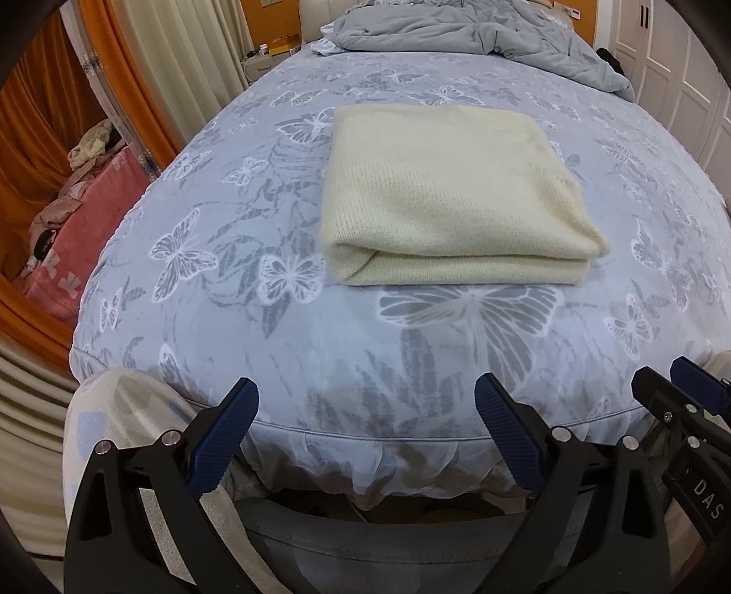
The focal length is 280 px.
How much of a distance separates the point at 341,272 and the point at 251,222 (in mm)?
147

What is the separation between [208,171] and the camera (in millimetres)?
374

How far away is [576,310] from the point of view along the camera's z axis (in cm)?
19.4

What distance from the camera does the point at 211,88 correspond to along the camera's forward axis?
1.16 meters

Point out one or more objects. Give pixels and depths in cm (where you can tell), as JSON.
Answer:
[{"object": "crumpled grey duvet", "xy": [480, 32]}, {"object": "butterfly-print bed", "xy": [273, 347], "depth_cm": 21.2}, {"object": "cream knitted garment", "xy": [452, 196], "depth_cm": 17.7}]

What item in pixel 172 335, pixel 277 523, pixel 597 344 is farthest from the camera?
pixel 172 335

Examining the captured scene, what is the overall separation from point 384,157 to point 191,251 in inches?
9.40

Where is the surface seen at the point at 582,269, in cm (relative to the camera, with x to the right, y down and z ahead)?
(19.4, -2.4, 19.5)

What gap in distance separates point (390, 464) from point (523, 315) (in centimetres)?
15.5

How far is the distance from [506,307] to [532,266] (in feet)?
0.13

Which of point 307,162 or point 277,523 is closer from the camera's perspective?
point 277,523

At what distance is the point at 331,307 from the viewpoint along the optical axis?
8.82 inches

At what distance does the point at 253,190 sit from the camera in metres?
0.32

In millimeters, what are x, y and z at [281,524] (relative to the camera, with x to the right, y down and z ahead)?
(-63, 172, 154)

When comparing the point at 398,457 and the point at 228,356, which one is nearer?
the point at 398,457

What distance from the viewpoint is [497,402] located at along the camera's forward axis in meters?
0.09

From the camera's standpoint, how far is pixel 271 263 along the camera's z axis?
254mm

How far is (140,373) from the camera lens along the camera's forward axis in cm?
18.4
